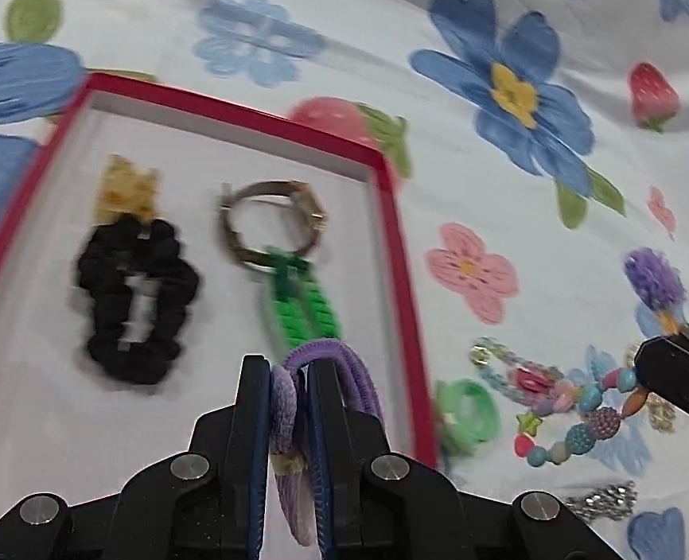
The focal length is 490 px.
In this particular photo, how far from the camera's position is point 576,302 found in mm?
382

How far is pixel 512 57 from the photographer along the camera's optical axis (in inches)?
21.15

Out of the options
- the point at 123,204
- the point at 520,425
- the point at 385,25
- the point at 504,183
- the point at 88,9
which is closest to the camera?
the point at 123,204

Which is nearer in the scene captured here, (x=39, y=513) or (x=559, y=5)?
(x=39, y=513)

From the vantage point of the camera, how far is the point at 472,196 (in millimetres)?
393

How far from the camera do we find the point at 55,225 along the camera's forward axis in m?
0.219

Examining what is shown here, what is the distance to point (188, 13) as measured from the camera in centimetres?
35.5

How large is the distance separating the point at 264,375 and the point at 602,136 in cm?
65.5

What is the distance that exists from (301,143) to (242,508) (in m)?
0.288

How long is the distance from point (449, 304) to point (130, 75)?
27.2cm

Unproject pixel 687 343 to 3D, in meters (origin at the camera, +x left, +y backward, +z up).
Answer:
(-0.356, -0.413, -0.070)

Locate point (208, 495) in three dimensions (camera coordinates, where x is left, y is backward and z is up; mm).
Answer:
(22, -75, -37)

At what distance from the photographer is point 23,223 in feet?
0.660

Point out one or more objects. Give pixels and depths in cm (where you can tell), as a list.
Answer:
- black scrunchie [138,306]: 21.2 cm
- purple hair tie [349,370]
- metal ring [274,227]
- red-edged tray [393,219]: 30.7 cm
- yellow clip [128,191]: 23.0 cm
- green chain [301,302]

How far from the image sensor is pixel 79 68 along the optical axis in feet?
0.919

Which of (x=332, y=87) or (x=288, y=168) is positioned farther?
(x=332, y=87)

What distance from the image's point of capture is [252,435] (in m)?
0.088
